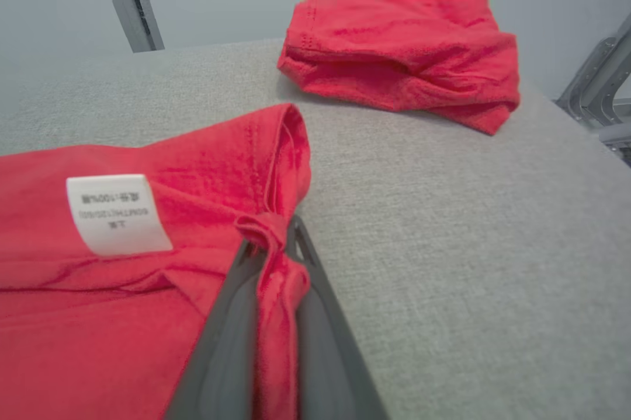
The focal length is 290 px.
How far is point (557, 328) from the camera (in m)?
0.112
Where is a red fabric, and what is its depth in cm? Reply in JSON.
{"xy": [388, 54], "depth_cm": 17.5}
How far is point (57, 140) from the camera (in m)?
0.191
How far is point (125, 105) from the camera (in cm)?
21.7
